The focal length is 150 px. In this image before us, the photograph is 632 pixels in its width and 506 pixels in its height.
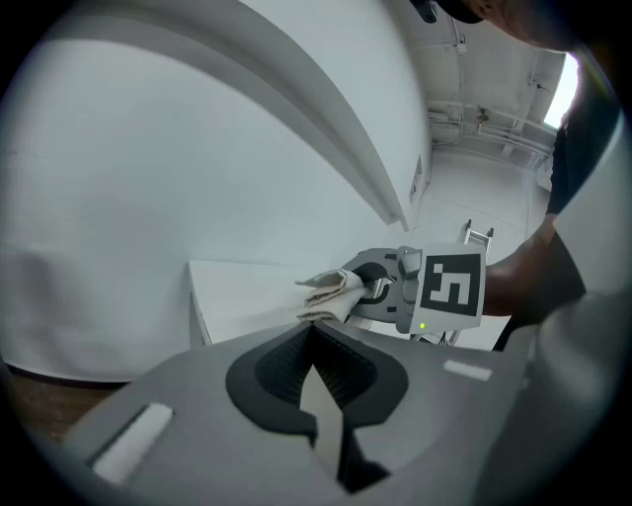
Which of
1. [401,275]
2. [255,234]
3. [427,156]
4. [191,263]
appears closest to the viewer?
[401,275]

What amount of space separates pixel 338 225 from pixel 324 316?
2.548ft

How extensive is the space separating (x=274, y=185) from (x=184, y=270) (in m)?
0.427

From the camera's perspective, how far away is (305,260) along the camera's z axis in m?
0.810

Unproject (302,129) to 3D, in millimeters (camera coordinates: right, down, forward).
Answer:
(-46, -475, 483)

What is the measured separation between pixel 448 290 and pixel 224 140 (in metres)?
0.573

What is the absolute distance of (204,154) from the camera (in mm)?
319

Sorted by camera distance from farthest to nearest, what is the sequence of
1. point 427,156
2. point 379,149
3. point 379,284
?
point 427,156, point 379,149, point 379,284

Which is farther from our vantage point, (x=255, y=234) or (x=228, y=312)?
(x=255, y=234)

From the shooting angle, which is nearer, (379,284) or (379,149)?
(379,284)

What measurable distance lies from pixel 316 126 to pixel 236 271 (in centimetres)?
65.1

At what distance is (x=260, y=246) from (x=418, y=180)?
6.568ft

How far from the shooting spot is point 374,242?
4.828ft

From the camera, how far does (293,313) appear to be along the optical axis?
0.371 metres

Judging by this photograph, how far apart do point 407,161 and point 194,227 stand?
1444 millimetres

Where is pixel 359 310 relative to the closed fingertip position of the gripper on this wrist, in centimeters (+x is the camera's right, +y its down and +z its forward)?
(5.3, 2.6, 7.9)

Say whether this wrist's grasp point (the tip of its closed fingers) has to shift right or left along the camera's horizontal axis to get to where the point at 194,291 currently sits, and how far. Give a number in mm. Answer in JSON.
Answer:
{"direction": "left", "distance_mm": 293}

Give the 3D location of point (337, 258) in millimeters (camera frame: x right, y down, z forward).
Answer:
(161, 44, 1042)

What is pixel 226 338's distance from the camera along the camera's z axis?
0.703ft

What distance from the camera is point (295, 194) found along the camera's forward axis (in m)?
0.595

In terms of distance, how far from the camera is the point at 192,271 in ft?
1.142

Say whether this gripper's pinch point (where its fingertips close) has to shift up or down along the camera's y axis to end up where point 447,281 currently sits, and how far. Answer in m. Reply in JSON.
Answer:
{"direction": "up", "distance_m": 0.028}

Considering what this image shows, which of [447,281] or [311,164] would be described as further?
[311,164]

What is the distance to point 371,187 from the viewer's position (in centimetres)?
100.9

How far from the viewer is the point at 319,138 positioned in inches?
21.73

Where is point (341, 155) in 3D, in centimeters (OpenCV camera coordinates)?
(13.6, -49.4, 67.8)

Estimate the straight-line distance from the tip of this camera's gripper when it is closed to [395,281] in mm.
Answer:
114
